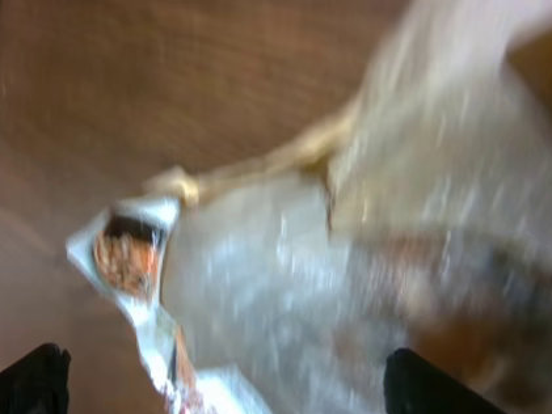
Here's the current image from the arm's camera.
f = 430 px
Where along the depth axis is point (53, 380), counting from the camera (cm)? No need to be exact. I'd say 8 cm.
Give the depth of point (66, 1) relative to the camera. Use cm. No need to be exact. It's about 24 cm away.
Please give distance of point (148, 105) from point (53, 380). Use cm. No need to be exact. About 15 cm.
Camera distance of point (458, 385) (cm)? No need to be exact. Its depth is about 8 cm.
Compare point (7, 77) with point (211, 9): which one is closer to the camera? That's point (211, 9).
Between point (7, 77) and point (211, 9), how far is it (cm)? No need to be exact. Around 20 cm, point to point.
Using depth, how far is point (458, 385) from point (66, 1) (cm)? No need to be exact. Around 27 cm, point to point.
Point (148, 105) — depth (cm)? No need to be exact. It's about 21 cm away.
